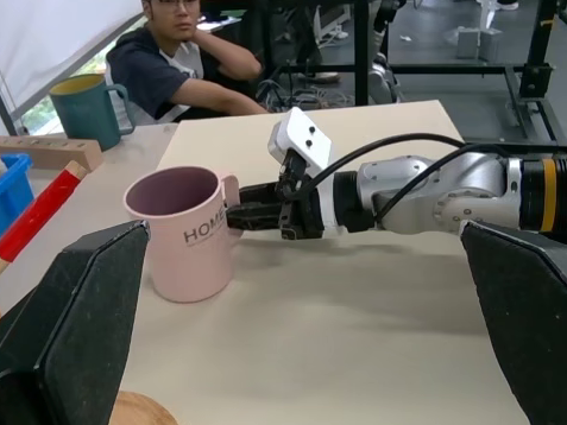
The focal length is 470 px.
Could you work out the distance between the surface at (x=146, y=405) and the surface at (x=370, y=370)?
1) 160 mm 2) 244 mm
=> 1
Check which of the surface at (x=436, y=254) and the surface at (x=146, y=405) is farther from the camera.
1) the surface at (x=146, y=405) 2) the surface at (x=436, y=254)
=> 2
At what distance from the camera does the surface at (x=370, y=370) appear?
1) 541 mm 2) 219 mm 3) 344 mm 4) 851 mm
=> 3
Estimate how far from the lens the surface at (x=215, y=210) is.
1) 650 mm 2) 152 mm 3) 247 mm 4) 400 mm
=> 4
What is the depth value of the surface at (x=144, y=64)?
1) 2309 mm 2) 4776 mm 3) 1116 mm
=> 3
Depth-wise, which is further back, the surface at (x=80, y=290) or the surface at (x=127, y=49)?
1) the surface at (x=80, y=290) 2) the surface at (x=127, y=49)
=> 2
